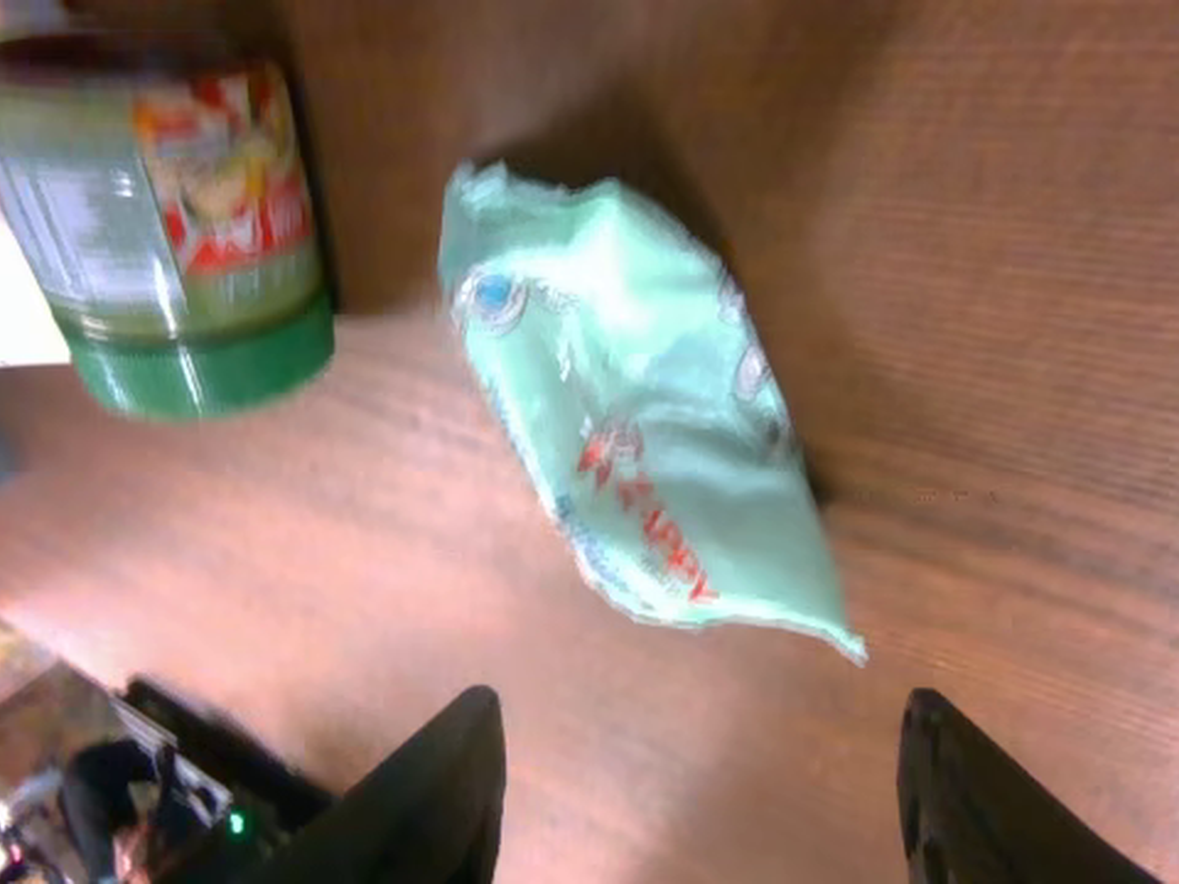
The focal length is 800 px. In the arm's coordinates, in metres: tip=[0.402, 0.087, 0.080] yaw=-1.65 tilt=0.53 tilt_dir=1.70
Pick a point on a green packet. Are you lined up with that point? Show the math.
Green packet: pixel (595, 308)
Where the gripper would land: (917, 411)
Offset right in the image ≈ -0.060 m
Offset up in the image ≈ 0.019 m
Image right, in the arm's axes = (cos(yaw), sin(yaw)) = (cos(-1.65), sin(-1.65)) = (-0.079, -0.997)
Image up, in the arm's axes = (-sin(yaw), cos(yaw)) = (0.997, -0.079)
Move = offset right × image right + offset up × image up = -0.060 × (-0.079, -0.997) + 0.019 × (0.997, -0.079) = (0.024, 0.058) m
Target = tip + move = (0.402, 0.087) + (0.024, 0.058) = (0.426, 0.145) m
Distance to move = √(0.024² + 0.058²) = 0.063 m
Lined up (within 0.02 m)? 0.063 ≥ 0.02, so no
